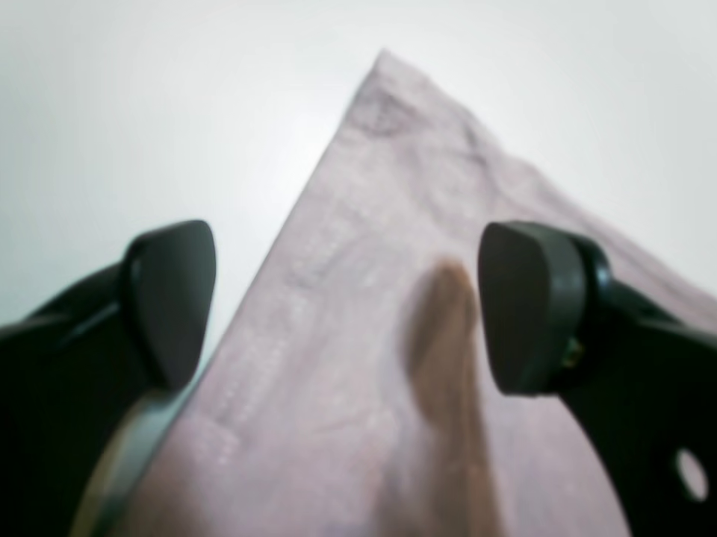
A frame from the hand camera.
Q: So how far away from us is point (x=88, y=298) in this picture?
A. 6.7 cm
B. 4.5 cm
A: A. 6.7 cm
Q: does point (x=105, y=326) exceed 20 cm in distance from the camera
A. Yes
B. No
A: B. No
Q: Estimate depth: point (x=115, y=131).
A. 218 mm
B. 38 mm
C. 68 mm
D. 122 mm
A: D. 122 mm
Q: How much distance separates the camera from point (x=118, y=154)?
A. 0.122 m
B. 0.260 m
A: A. 0.122 m
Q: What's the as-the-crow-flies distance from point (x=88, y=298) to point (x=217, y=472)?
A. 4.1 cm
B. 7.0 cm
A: B. 7.0 cm
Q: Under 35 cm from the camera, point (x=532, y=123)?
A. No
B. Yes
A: B. Yes
